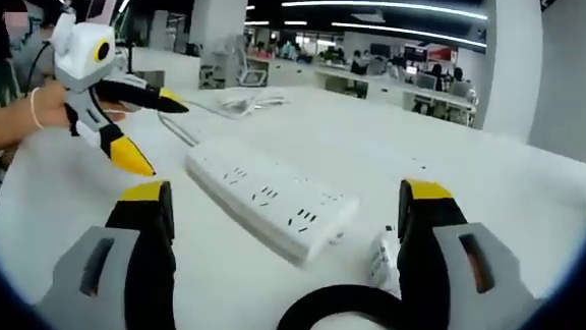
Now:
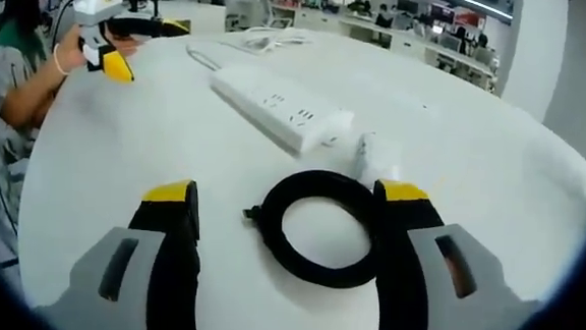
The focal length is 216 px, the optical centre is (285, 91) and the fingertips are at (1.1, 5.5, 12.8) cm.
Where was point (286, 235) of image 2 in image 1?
out of view
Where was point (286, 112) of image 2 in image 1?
[282, 213]
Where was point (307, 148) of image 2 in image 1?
[314, 256]
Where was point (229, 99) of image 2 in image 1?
[209, 186]
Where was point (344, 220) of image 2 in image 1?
out of view
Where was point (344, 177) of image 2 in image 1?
[365, 288]
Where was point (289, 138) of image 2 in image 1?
[290, 246]
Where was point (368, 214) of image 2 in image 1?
[397, 320]
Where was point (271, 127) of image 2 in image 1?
[264, 231]
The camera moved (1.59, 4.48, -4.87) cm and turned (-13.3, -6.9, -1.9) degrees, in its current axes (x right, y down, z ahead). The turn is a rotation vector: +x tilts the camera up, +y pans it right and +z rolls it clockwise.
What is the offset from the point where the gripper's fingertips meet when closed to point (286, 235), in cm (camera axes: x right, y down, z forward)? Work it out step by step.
Match in image 1: out of view, so can't triangulate
Estimated depth ≈ 13.0 cm
Right of the camera ≈ 0.0 cm
Down from the camera ≈ 10.4 cm
From the fingertips = (right, down, depth) - fingertips = (0.0, 10.4, 13.0) - (1.1, 5.5, 12.8) = (-1.1, 4.9, 0.2) cm
Would the fingertips close on that exact spot? no
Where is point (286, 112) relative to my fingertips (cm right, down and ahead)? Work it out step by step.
Match in image 1: (282, 213)
Lens distortion: too large to triangulate
Estimated depth ≈ 24.3 cm
Right of the camera = (x - centre x) · depth / focal length = (286 - 285) · 24.3 / 216 = 0.1 cm
Down from the camera = (y - centre y) · depth / focal length = (112 - 91) · 24.3 / 216 = 2.4 cm
From the fingertips = (right, down, depth) - fingertips = (0.1, 2.4, 24.3) - (1.1, 5.5, 12.8) = (-1.0, -3.1, 11.5) cm
Would the fingertips close on that exact spot? no
